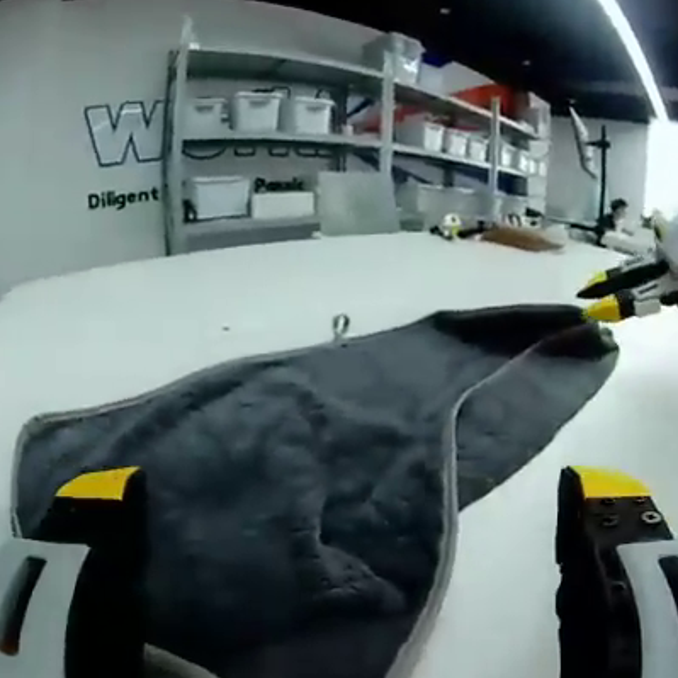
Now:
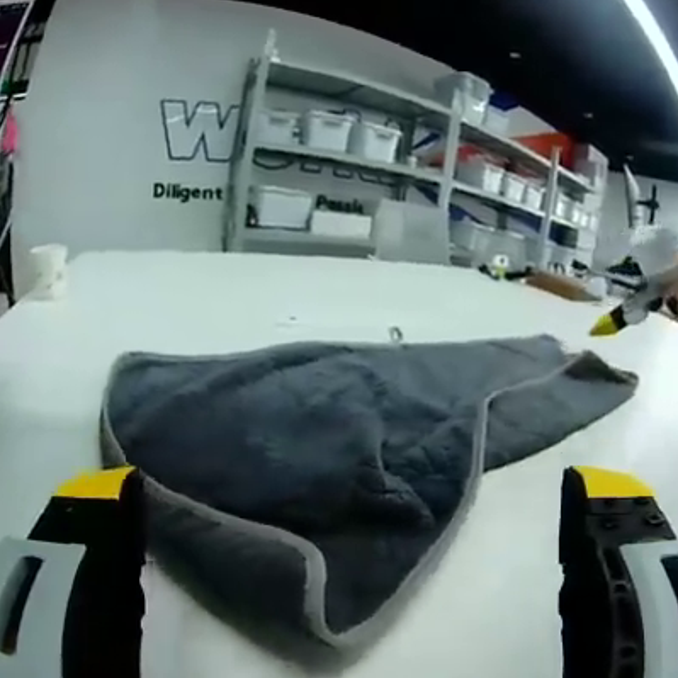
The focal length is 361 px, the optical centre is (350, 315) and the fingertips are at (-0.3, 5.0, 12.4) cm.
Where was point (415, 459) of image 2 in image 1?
[368, 522]
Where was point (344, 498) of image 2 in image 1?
[280, 603]
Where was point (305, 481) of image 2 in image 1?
[229, 579]
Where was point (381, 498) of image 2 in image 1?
[327, 596]
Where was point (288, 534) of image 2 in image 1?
[207, 675]
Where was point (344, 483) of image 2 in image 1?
[278, 579]
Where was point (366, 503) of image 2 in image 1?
[308, 606]
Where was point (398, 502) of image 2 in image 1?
[350, 595]
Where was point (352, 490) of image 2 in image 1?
[289, 589]
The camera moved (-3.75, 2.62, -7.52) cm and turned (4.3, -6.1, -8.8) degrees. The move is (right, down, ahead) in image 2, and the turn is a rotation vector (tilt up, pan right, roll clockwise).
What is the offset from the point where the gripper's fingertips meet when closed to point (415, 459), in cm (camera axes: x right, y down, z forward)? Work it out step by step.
In image 1: (368, 522)
Lens distortion: too large to triangulate
Estimated depth ~ 24.0 cm
Right of the camera ~ 4.6 cm
Down from the camera ~ 10.3 cm
Offset = (right, down, depth) - fingertips = (4.6, 10.3, 24.0) - (-0.3, 5.0, 12.4) = (4.9, 5.3, 11.6) cm
Is that point where the fingertips would close? no
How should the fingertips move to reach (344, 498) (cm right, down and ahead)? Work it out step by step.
In image 1: (280, 603)
Lens distortion: too large to triangulate
Estimated depth ~ 19.1 cm
Right of the camera ~ -0.4 cm
Down from the camera ~ 10.7 cm
Offset = (right, down, depth) - fingertips = (-0.4, 10.7, 19.1) - (-0.3, 5.0, 12.4) = (-0.1, 5.7, 6.7) cm
Is that point where the fingertips would close? no
